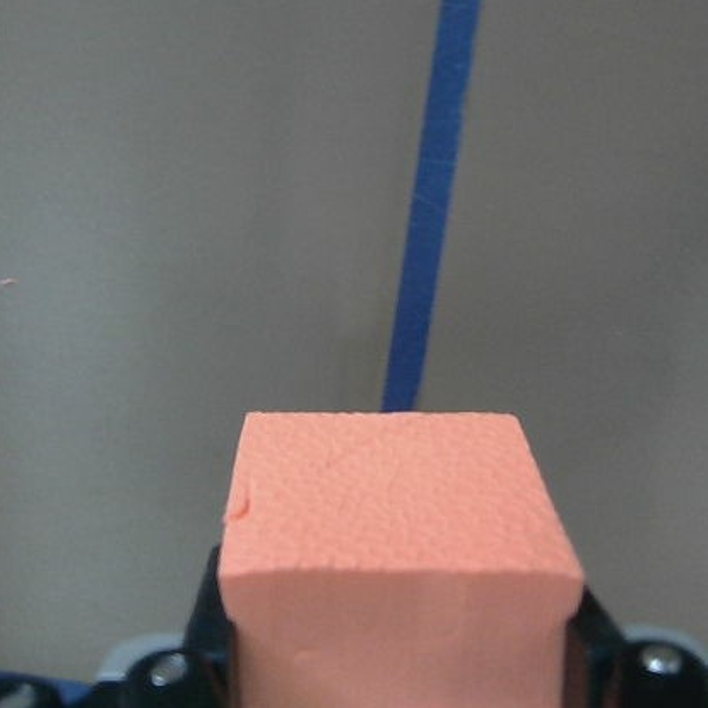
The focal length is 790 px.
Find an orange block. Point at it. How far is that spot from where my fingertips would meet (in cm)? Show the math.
Where the fingertips would meet: pixel (384, 586), depth ≈ 16.0 cm
Orange block: pixel (399, 570), depth ≈ 11.8 cm
Forward = object depth − fingertip depth = 11.8 − 16.0 = -4.2 cm
Right of the fingertips ≈ -0.1 cm
Down from the fingertips ≈ -1.8 cm
Total distance = √(forward² + right² + down²) = √((-4.2)² + (-0.1)² + (-1.8)²) = 4.6 cm
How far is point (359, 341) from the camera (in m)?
0.214
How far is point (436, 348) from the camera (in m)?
0.213
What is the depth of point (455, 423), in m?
0.162
